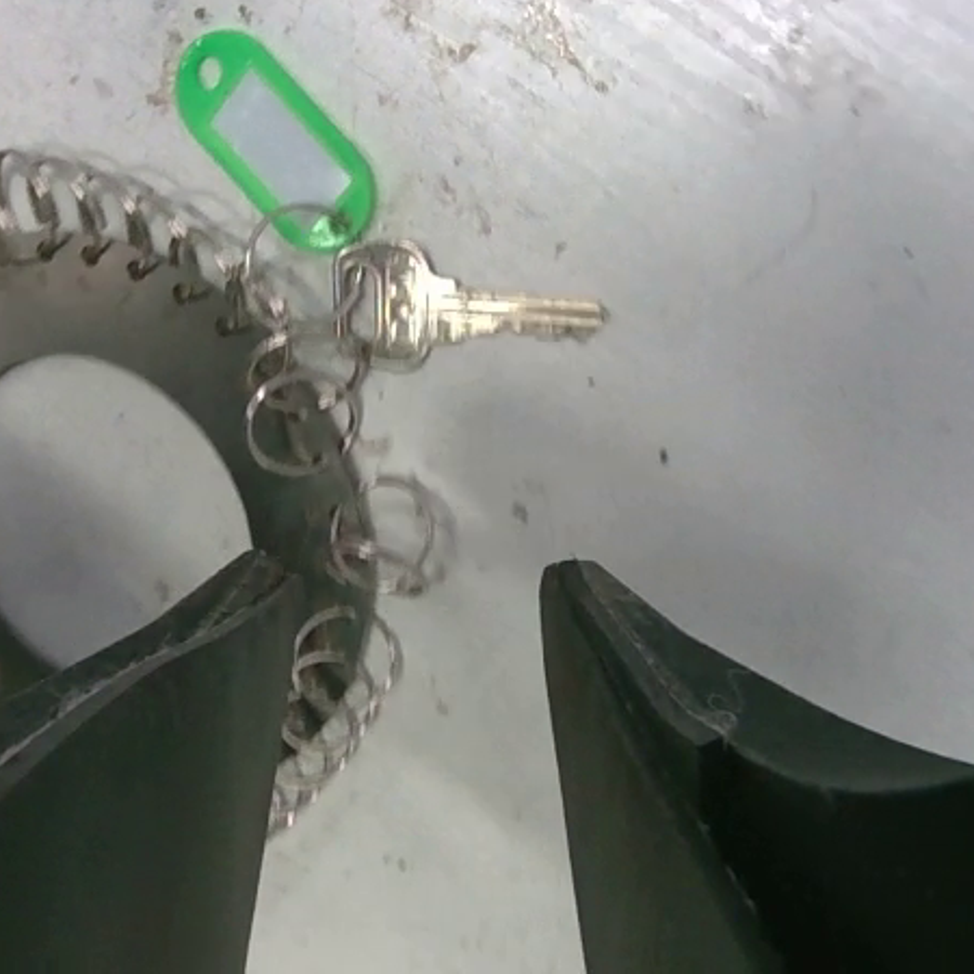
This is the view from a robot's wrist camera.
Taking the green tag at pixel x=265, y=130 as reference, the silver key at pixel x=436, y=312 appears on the right side in the photo.
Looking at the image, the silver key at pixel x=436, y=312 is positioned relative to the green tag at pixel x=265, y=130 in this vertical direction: down.
